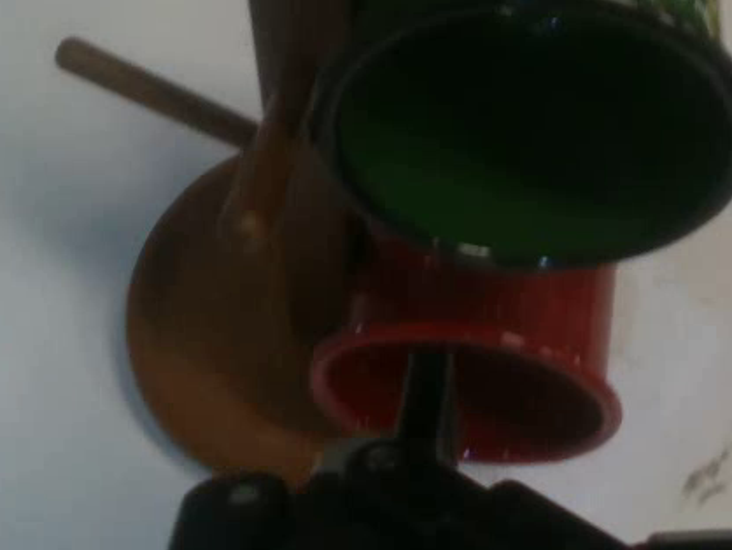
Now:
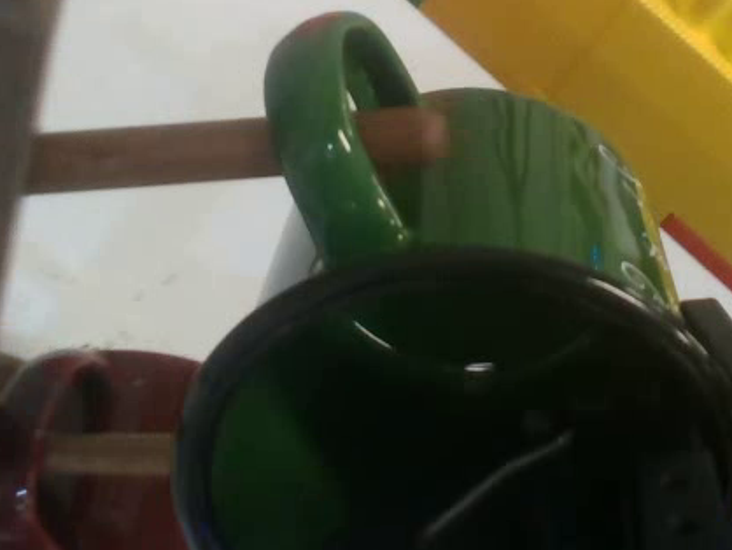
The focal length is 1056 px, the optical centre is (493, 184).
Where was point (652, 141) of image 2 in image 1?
out of view
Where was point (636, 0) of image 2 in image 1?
out of view
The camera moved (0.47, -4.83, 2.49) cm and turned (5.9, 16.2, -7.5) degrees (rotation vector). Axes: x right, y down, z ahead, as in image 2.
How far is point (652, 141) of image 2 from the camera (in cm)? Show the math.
Match in image 1: out of view, so can't triangulate
Depth: about 93.4 cm
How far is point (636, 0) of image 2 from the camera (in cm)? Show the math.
Match in image 1: out of view, so can't triangulate
Depth: about 86.3 cm
